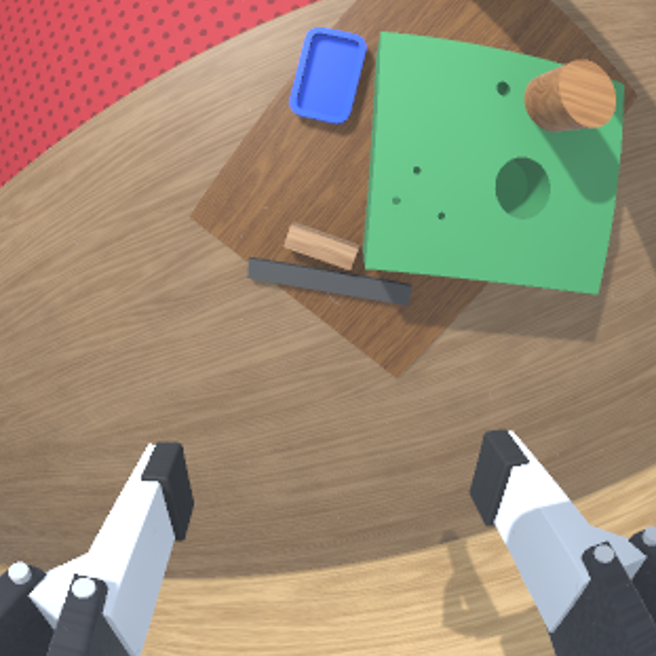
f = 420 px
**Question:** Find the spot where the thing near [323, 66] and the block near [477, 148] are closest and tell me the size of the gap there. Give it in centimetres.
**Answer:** 0.9 centimeters.

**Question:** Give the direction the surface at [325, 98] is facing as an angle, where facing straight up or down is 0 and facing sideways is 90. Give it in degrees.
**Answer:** 0 deg.

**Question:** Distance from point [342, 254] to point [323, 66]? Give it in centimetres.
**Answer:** 16.2 centimeters.

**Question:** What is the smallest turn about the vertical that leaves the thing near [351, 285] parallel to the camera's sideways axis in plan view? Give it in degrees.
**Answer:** 9 deg.

